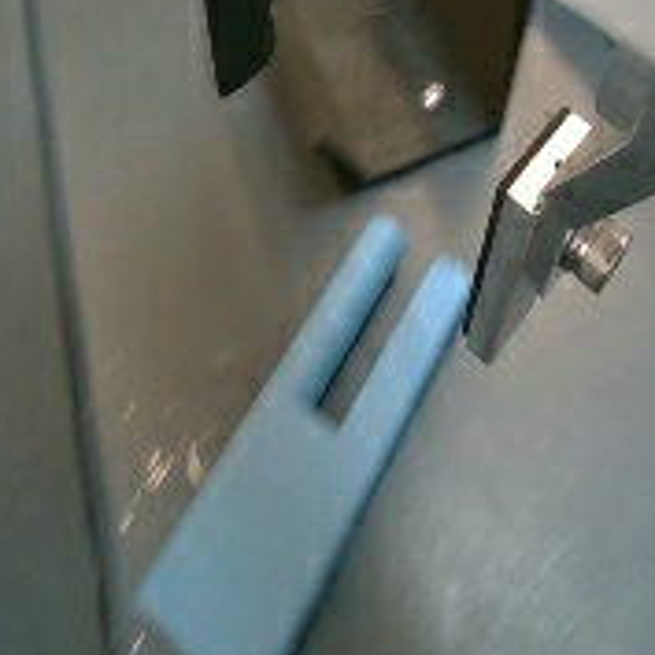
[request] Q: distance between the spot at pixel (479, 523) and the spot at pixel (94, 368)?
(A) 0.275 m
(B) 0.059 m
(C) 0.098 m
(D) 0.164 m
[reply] D
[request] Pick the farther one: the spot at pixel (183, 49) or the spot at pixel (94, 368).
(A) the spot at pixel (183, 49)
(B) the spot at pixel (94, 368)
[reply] A
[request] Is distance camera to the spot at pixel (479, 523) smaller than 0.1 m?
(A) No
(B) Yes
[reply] A
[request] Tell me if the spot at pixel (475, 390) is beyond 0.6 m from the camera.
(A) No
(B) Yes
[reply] A
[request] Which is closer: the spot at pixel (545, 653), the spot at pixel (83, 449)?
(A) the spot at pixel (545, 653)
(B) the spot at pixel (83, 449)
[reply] A
